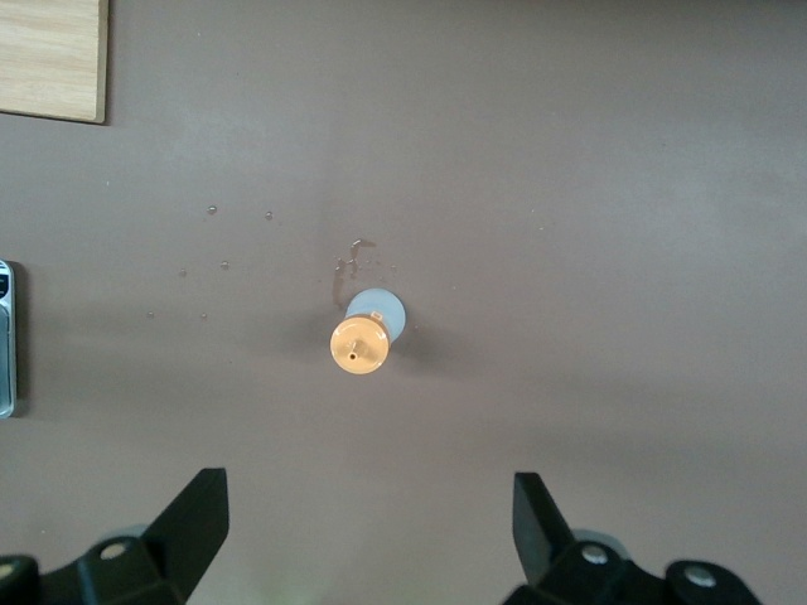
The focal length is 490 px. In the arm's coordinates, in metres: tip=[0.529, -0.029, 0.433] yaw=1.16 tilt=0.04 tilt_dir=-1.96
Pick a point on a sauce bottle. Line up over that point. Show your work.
Sauce bottle: at (363, 334)
Spot straight below the gripper: (410, 311)
Offset right in the image ≈ -0.038 m
Offset up in the image ≈ 0.001 m
Image right, in the arm's axes = (cos(yaw), sin(yaw)) = (cos(1.16), sin(1.16)) = (0.399, 0.917)
Image up, in the arm's axes = (-sin(yaw), cos(yaw)) = (-0.917, 0.399)
Move = offset right * image right + offset up * image up = -0.038 * (0.399, 0.917) + 0.001 * (-0.917, 0.399) = (-0.016, -0.034) m
Goal = tip + move = (0.529, -0.029) + (-0.016, -0.034) = (0.513, -0.063) m
Distance to move = sqrt((-0.016)^2 + (-0.034)^2) = 0.038 m
Already lined up (within 0.02 m)? 0.038 >= 0.02, so no
